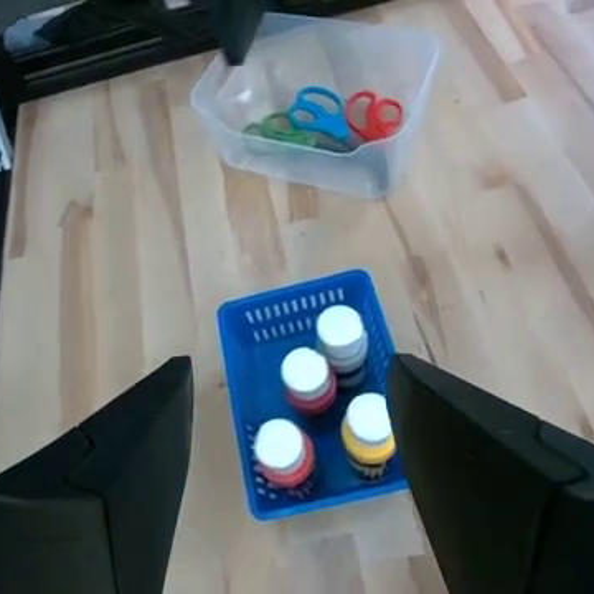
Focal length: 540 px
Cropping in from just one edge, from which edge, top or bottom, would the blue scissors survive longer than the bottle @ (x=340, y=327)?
bottom
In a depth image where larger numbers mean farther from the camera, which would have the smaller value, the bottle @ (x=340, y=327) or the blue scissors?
the bottle
